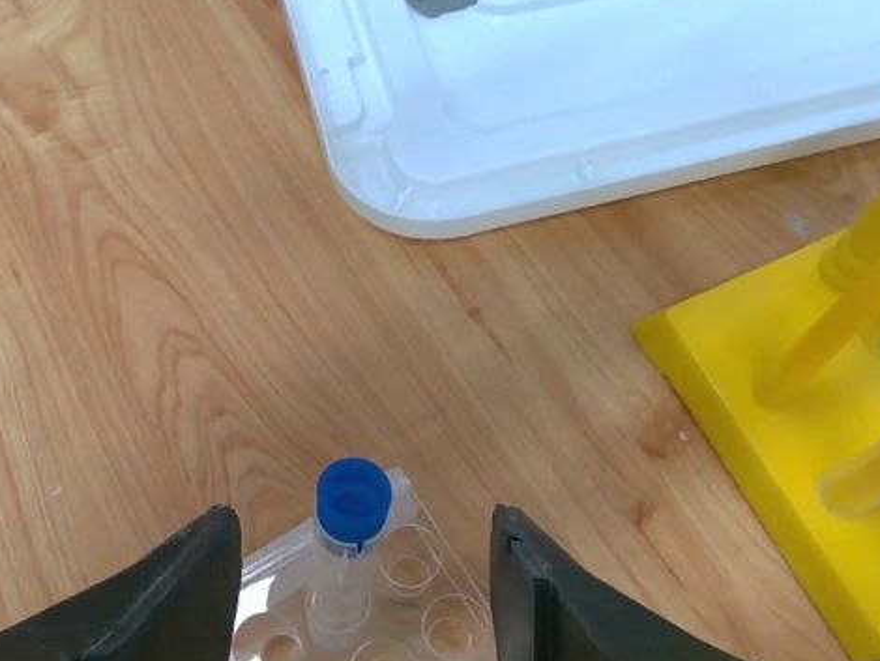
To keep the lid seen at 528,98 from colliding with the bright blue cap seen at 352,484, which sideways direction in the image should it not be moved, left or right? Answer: left
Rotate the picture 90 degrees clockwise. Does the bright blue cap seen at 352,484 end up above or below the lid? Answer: above
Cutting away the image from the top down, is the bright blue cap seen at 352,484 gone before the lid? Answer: no
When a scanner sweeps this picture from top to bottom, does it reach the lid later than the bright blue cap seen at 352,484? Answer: no
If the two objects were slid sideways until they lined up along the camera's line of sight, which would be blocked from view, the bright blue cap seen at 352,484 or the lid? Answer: the lid
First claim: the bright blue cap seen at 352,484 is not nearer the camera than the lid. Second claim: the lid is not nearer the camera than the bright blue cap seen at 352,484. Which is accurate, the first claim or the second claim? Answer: the second claim
